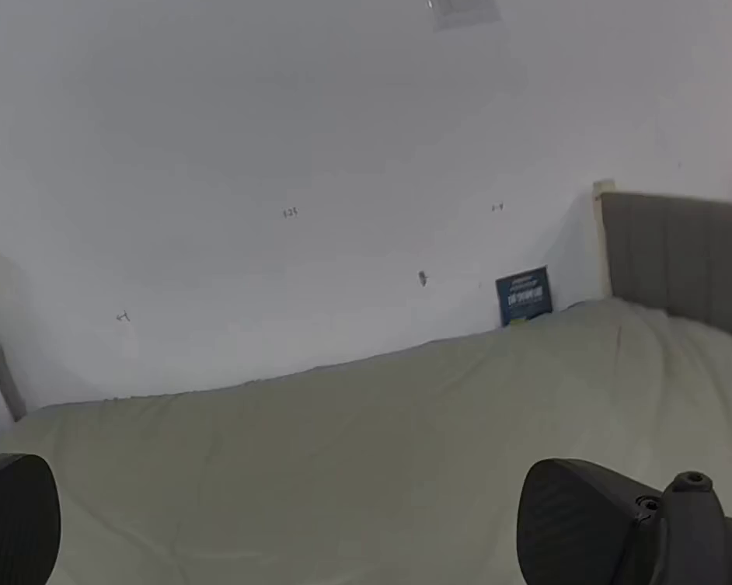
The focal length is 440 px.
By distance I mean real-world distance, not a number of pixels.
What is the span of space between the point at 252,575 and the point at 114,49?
4.832ft

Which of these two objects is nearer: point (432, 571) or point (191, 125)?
point (432, 571)

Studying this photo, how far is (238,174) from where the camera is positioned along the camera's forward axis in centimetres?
123.1

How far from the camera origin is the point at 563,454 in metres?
0.67

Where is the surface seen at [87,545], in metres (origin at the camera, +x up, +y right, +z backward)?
(-0.470, -0.469, -0.596)

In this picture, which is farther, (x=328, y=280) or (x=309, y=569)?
(x=328, y=280)

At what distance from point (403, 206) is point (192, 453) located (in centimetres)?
87.8

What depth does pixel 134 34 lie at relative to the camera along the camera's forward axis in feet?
3.62

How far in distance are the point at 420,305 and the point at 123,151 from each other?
1.06 m

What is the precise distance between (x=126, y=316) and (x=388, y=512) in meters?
1.10

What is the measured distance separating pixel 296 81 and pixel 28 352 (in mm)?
1394

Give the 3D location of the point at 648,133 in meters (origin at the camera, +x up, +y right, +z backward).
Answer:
(0.505, 0.985, -1.260)

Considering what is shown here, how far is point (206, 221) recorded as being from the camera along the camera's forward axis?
1.26 metres

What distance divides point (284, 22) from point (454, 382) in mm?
1107

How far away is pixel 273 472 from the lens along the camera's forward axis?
79.9cm

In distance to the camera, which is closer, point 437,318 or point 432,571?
point 432,571

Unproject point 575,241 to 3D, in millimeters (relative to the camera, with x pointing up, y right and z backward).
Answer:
(151, 678, -1327)

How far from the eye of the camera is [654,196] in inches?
37.30

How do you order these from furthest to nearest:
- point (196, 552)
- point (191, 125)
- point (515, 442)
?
point (191, 125) > point (515, 442) > point (196, 552)

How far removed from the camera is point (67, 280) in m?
1.28

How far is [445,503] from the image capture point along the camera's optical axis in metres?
0.63

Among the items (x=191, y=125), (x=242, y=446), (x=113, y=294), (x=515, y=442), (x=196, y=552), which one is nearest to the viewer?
(x=196, y=552)

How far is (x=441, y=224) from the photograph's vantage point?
129.7 cm
